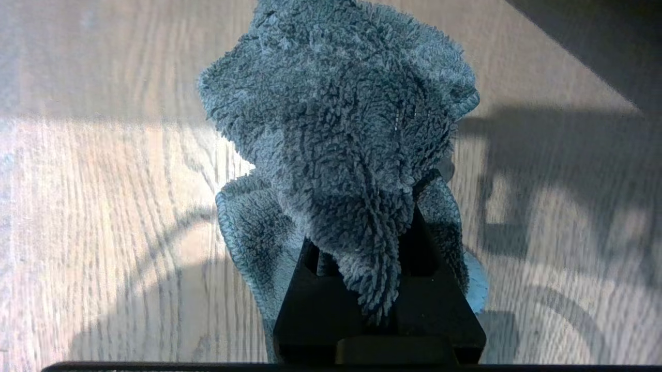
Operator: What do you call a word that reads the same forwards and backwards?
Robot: A word that reads the same both ways is called a palindrome.
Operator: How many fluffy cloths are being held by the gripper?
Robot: One
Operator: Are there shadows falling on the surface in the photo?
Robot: Yes, there are shadows.
Operator: Let me know the depth of the spot at (104, 206). Measure in cm. Answer in JSON.
Robot: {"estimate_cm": 21.0}
Operator: Find the distance between the cloth at (341, 129) and the camera. Measure in cm. Answer in JSON.
Robot: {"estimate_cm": 9.3}
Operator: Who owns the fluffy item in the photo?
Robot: I can't tell from the photo who owns it.
